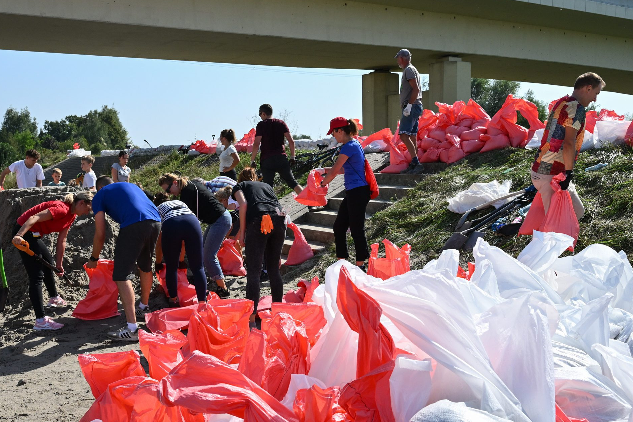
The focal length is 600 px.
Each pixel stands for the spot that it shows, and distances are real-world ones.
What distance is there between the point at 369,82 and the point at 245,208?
14.0 metres

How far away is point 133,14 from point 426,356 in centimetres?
1198

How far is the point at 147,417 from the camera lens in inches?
82.0

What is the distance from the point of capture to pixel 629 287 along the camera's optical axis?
295cm

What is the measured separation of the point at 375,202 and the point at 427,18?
10053mm

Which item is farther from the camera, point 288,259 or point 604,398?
point 288,259

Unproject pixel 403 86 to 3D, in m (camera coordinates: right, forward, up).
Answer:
(1.11, 7.68, 1.59)

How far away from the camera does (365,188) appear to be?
5.59 metres

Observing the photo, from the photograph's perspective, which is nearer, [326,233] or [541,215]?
[541,215]

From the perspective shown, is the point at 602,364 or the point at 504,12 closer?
the point at 602,364

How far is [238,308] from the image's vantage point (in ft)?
9.16

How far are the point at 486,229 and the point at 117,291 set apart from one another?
11.2 feet

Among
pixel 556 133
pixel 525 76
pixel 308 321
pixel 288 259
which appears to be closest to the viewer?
pixel 308 321

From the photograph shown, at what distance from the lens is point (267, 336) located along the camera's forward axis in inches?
93.4

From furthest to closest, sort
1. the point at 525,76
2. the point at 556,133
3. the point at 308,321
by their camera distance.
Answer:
the point at 525,76
the point at 556,133
the point at 308,321

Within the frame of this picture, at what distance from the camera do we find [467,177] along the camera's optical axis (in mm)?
7213

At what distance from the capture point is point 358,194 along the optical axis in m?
5.58

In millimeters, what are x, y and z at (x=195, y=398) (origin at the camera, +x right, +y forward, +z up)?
(-369, 1826, -572)

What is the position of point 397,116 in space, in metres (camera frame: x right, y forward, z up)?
(2.38, 17.73, 2.78)

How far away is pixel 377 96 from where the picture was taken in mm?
18096

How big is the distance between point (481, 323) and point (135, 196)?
3.30 m

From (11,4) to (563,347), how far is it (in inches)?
462

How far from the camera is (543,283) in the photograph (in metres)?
2.68
